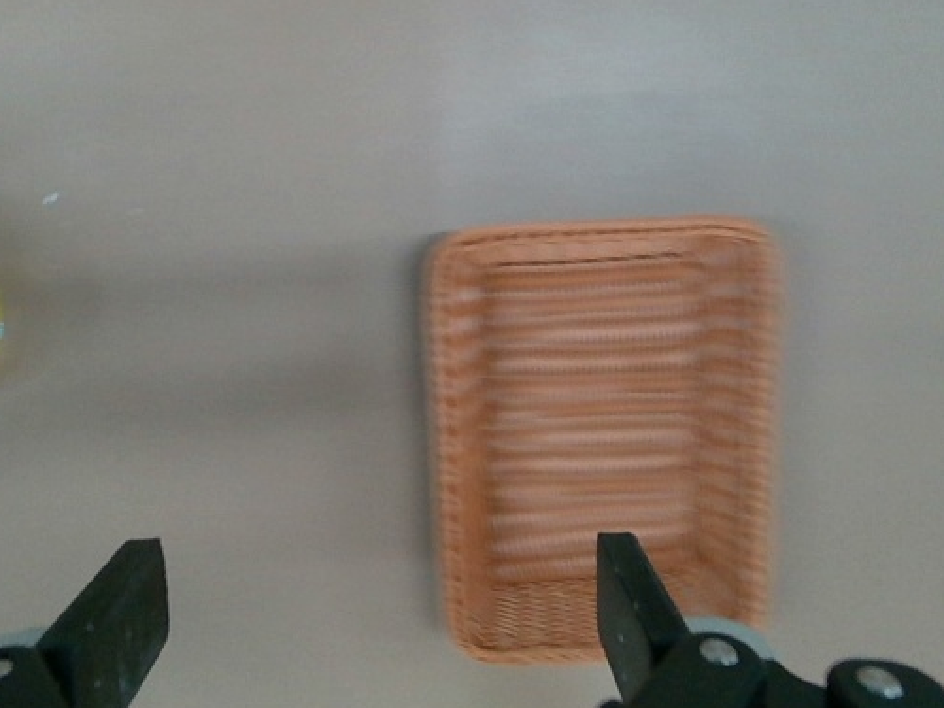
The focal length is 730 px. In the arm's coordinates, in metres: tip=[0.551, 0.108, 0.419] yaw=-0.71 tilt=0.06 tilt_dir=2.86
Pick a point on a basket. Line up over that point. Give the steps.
Basket: pixel (601, 354)
Going straight down, the gripper lands at: (441, 293)
Offset right in the picture ≈ 0.124 m
Offset up in the picture ≈ -0.055 m
Picture right, in the arm's axes = (cos(yaw), sin(yaw)) = (cos(-0.71), sin(-0.71)) = (0.758, -0.652)
Picture up, in the arm's axes = (-sin(yaw), cos(yaw)) = (0.652, 0.758)
Move = offset right × picture right + offset up × picture up = 0.124 × (0.758, -0.652) + (-0.055) × (0.652, 0.758) = (0.058, -0.123) m
Goal = tip + move = (0.551, 0.108) + (0.058, -0.123) = (0.609, -0.015) m
Length of the move = √(0.058² + (-0.123)²) = 0.136 m
Lined up to begin with (within 0.02 m)? 0.136 ≥ 0.02, so no
